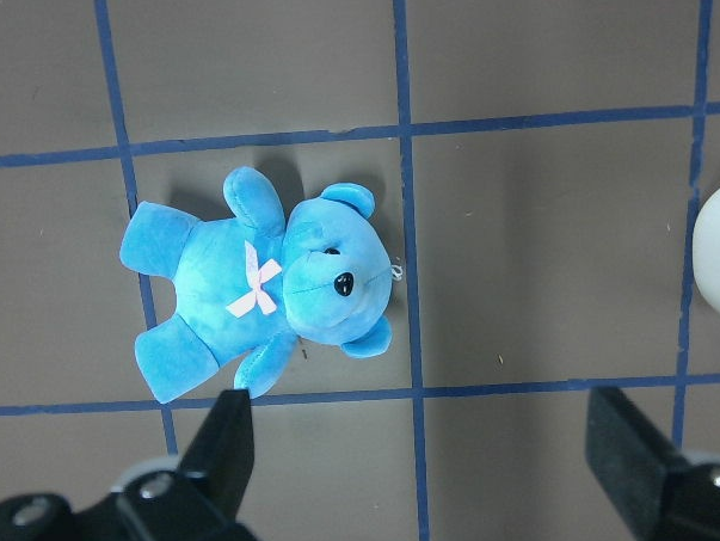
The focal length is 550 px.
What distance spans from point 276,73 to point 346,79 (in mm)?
58

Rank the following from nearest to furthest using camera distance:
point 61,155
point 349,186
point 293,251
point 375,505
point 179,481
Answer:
point 179,481, point 293,251, point 349,186, point 61,155, point 375,505

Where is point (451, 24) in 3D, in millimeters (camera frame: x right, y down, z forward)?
(74, -198, 444)

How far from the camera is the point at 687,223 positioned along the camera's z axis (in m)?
0.46

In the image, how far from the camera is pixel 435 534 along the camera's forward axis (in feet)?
1.69

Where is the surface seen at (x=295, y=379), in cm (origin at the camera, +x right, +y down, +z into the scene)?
(-5.8, 9.8, 49.9)

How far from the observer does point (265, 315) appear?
42.8cm

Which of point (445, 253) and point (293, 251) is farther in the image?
point (445, 253)

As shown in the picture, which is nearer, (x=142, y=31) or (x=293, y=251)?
(x=293, y=251)

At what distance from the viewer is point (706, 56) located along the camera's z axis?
1.441 feet

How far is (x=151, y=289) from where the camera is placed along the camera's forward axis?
49.3cm

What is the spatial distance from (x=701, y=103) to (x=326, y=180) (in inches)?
12.37

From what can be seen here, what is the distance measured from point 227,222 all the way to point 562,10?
0.32 m

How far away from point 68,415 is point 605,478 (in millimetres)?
512

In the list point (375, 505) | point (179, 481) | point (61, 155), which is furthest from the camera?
point (375, 505)

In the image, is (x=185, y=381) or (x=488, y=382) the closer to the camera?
(x=185, y=381)

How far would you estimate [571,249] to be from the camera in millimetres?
469

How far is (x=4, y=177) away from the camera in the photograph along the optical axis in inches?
19.11

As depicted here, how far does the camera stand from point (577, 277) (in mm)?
472

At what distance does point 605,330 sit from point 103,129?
464 millimetres

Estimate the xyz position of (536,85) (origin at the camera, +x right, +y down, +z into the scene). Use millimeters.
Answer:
(145, -152, 450)

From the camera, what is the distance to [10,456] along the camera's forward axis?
526mm

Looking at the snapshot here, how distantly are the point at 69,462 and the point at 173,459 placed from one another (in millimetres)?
99
